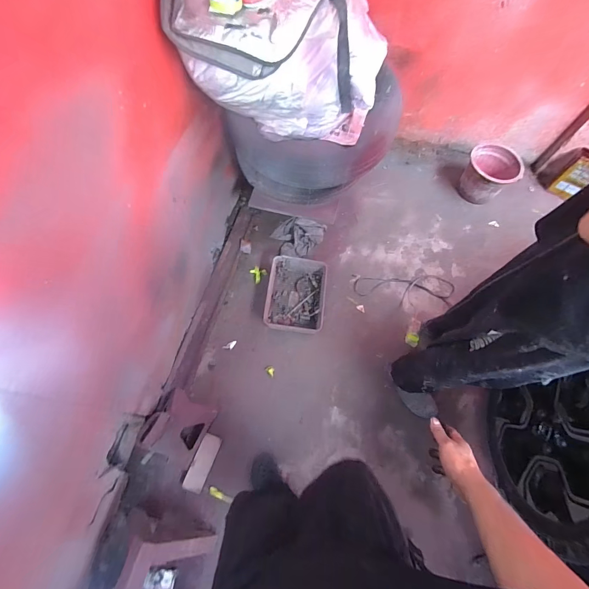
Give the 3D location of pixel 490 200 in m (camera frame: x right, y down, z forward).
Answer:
(1.076, -0.515, 1.769)

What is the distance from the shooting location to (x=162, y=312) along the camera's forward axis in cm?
117.2

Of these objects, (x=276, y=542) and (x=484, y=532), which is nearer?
(x=484, y=532)

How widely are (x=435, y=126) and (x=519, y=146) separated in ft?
1.528

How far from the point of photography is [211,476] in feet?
4.006

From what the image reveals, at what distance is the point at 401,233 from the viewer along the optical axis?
1.673 m

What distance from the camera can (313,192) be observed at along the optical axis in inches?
49.97

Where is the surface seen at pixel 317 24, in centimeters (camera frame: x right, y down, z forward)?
(5.9, -70.6, 83.9)

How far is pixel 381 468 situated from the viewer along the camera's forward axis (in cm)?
129.7

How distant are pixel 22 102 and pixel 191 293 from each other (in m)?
0.920

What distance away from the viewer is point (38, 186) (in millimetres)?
590

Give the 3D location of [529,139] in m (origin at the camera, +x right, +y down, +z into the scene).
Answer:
(1.273, -0.839, 1.741)

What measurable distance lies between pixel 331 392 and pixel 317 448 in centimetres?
23.3

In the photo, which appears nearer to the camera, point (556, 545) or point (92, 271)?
point (92, 271)

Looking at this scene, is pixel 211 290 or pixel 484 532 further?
pixel 211 290

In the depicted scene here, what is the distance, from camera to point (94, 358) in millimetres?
855

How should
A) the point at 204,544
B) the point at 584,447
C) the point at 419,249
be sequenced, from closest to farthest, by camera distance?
1. the point at 584,447
2. the point at 204,544
3. the point at 419,249

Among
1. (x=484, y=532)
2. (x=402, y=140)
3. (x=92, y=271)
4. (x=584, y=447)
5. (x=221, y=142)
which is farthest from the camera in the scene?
(x=402, y=140)

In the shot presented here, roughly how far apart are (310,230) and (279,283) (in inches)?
13.56

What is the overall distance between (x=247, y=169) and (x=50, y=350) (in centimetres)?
93.1

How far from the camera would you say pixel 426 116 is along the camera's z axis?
1.790 meters

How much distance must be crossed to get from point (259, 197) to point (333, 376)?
0.845 meters

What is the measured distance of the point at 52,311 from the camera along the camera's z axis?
0.680m
